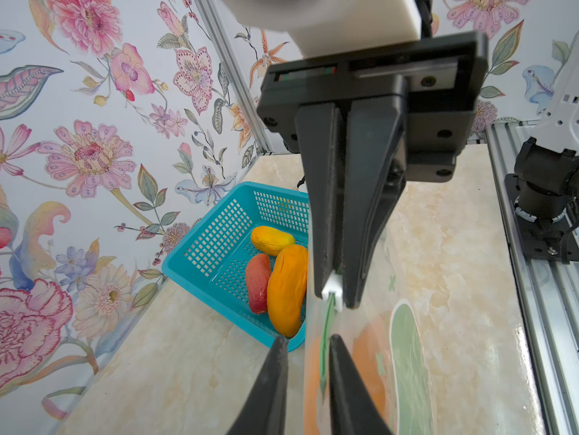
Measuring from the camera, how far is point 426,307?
380 millimetres

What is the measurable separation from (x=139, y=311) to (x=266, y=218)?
1.165ft

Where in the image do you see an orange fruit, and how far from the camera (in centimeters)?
(287,290), 41.2 centimeters

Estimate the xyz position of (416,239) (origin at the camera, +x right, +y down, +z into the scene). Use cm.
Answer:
(25.4, 4.0, 46.6)

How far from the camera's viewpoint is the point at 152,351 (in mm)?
504

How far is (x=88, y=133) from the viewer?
50.8 cm

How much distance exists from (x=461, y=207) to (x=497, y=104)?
0.322m

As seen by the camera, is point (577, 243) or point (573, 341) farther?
point (577, 243)

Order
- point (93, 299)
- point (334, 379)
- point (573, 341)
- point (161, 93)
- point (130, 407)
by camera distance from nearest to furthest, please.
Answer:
point (334, 379) → point (573, 341) → point (130, 407) → point (93, 299) → point (161, 93)

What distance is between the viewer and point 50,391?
48.0 cm

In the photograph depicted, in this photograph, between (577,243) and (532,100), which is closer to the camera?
(577,243)

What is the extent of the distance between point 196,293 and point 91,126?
1.256ft

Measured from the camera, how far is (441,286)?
39.1cm

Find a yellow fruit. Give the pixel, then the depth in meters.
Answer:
(272,240), 0.520 meters

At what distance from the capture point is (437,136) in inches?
4.44

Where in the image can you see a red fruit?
(257, 283)

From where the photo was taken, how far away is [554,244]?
0.358 meters

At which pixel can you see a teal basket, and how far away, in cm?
(209, 241), 56.5 cm

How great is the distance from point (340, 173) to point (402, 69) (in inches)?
1.84

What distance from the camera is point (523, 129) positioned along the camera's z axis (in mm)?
560

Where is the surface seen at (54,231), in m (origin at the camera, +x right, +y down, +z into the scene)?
(-0.415, 0.023, 0.470)
